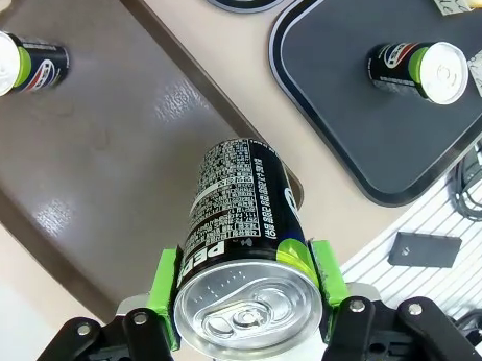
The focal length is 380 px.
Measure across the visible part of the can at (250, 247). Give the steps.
Real size: about 4.4 cm
Edges: (182, 260), (303, 238)
Size in pixels = sqrt((303 - 182)^2 + (260 - 238)^2) = 123 px
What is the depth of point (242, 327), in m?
0.111
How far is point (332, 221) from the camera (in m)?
0.425
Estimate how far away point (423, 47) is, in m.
0.279
